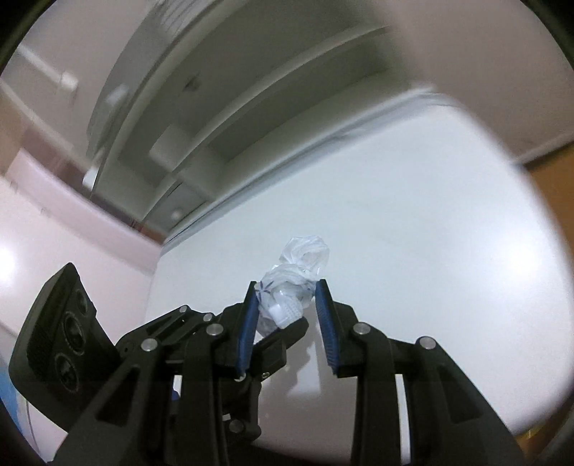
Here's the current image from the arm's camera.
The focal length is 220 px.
The depth of the spot at pixel (395,293) is 0.169 meters.
The spot at pixel (203,105) lies at roughly 0.418 meters from the camera.
In this image, the depth of the spot at pixel (398,229) is roughly 0.194 meters.
From where the picture was taken, the spot at pixel (218,222) is about 0.424 meters away.
Of the spot at pixel (268,80) and the spot at pixel (155,277), the shallower in depth is the spot at pixel (268,80).
The spot at pixel (262,275) appears at a camera distance of 0.279 meters.
